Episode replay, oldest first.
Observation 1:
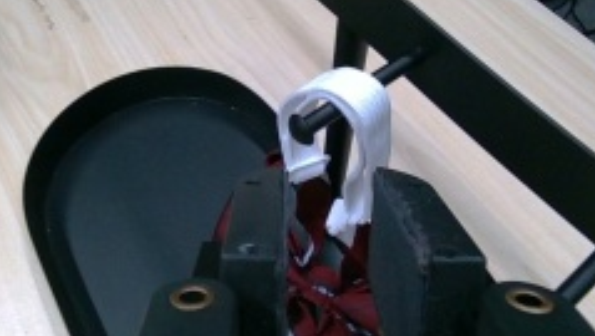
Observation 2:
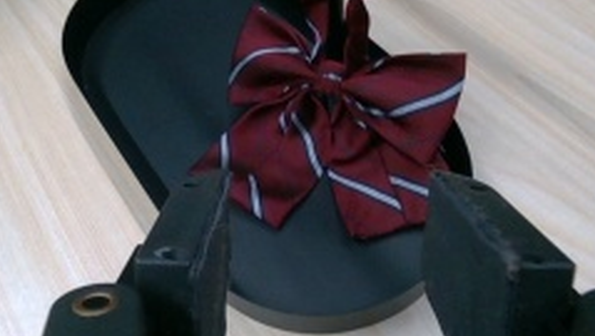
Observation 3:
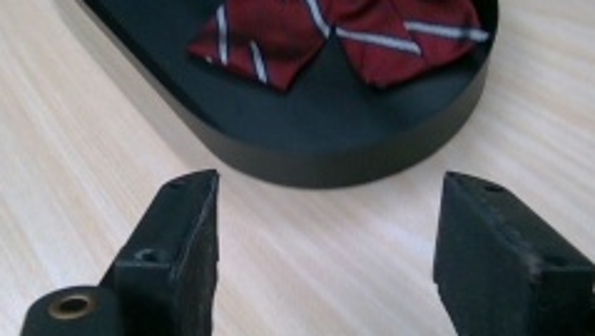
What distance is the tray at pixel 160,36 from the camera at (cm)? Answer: 29.5cm
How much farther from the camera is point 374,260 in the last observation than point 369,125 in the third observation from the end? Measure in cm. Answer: 7.9cm
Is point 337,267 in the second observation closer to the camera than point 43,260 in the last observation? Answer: No
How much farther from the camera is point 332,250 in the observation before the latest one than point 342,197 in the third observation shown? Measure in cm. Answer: 4.9cm
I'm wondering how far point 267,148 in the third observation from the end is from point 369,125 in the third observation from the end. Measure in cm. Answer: 21.3cm
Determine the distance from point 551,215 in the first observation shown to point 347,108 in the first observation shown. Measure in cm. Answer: 24.6cm
